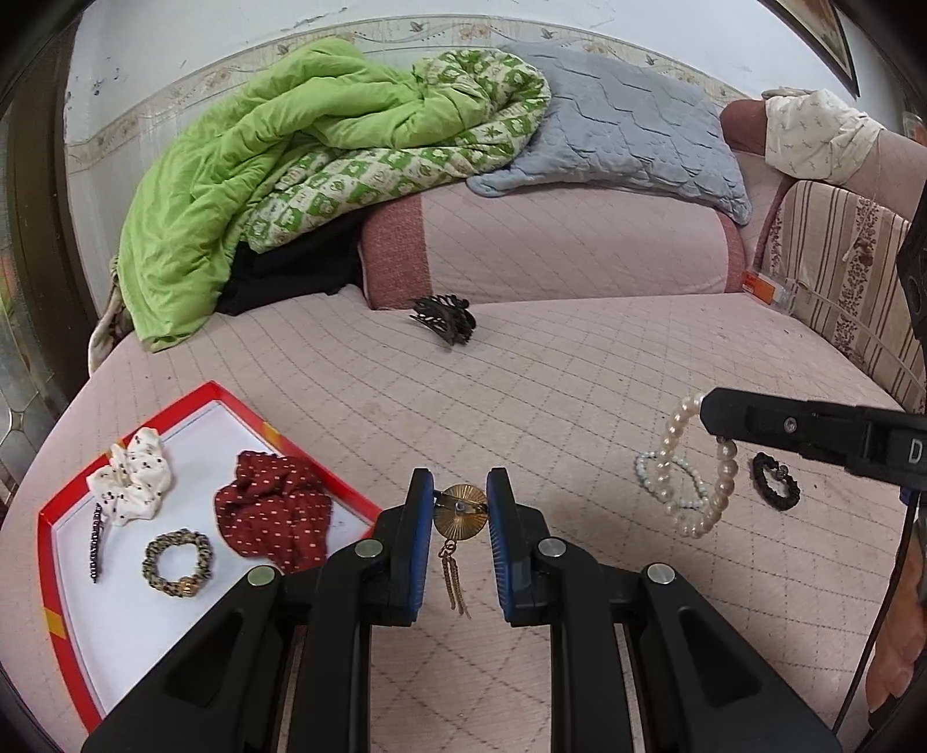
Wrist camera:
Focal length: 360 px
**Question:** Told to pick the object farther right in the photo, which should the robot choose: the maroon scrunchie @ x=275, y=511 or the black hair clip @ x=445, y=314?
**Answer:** The black hair clip

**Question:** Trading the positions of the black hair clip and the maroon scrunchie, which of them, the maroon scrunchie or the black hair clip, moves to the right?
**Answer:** The maroon scrunchie

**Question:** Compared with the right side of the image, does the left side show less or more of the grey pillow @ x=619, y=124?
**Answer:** Less

